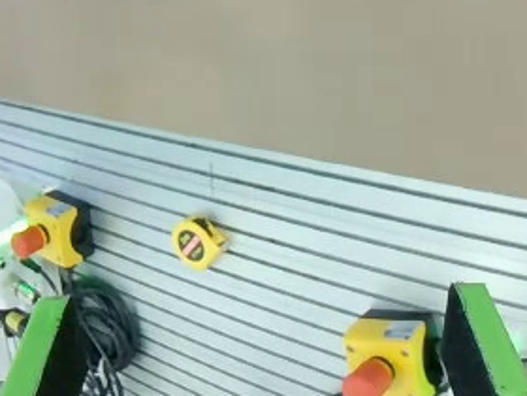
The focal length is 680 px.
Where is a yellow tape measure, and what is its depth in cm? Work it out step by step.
Position in the image: (200, 242)
Endpoints: (179, 223), (215, 259)
Size in pixels = sqrt((215 - 179)^2 + (259 - 223)^2) = 51 px
True size: about 5.8 cm
Distance from the camera = focal length * true size / size in pixels = 680 * 5.8 / 51 = 77.3 cm
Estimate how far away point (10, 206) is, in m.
0.95
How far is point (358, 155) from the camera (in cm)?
46.6
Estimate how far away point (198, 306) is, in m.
0.82
